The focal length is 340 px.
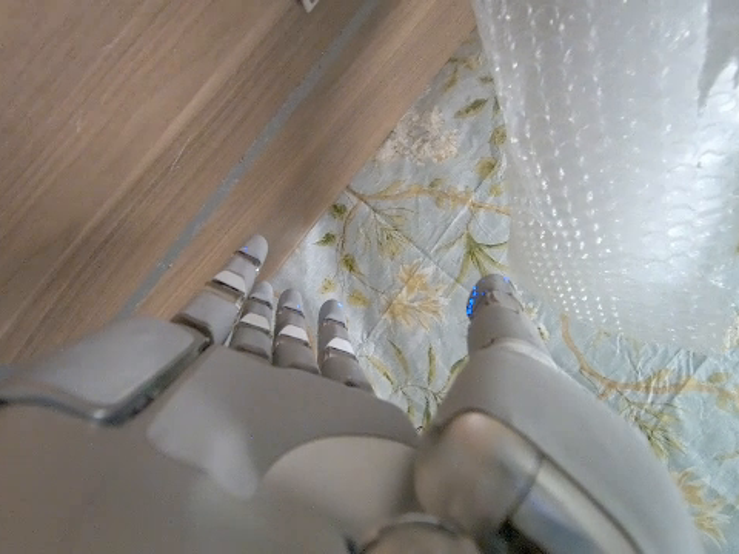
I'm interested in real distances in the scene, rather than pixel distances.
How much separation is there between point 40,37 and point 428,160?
48.7 cm

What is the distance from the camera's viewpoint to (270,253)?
480 mm

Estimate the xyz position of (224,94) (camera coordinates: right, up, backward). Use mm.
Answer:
(-106, 122, -242)

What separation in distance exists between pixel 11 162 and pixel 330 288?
42.7cm

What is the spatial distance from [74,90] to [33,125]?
0.025 metres

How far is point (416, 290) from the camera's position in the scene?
542 millimetres

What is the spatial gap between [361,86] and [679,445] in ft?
1.937

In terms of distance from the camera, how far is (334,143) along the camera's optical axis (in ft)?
1.441

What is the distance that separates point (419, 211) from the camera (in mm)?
551

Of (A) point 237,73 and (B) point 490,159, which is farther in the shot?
(B) point 490,159

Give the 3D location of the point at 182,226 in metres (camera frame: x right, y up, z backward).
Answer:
(-0.166, 0.041, -0.288)

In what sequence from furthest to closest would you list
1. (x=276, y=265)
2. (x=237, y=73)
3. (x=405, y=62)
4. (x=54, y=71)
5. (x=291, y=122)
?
(x=276, y=265) → (x=405, y=62) → (x=291, y=122) → (x=237, y=73) → (x=54, y=71)

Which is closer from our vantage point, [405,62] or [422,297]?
[405,62]

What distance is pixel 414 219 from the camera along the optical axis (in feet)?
1.805

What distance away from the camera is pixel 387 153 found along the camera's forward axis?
571 mm

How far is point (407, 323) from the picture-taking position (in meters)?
0.542

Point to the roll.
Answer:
[621, 154]

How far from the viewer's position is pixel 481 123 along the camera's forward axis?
21.89 inches
